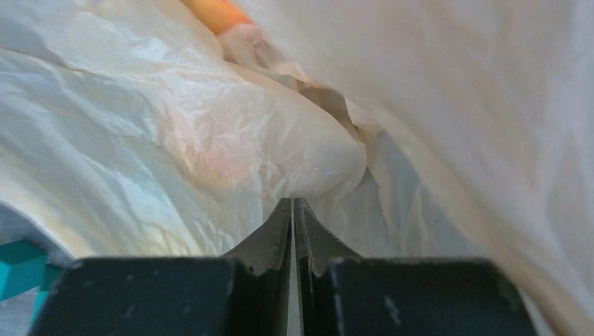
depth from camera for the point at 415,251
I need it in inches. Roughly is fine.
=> ~7 in
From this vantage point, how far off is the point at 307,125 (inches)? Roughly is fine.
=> ~6 in
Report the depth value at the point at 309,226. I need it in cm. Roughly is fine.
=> ~10 cm
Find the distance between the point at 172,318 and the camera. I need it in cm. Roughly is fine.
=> ~3 cm
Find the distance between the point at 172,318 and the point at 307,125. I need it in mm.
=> ~120 mm
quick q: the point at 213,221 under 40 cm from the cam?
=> yes
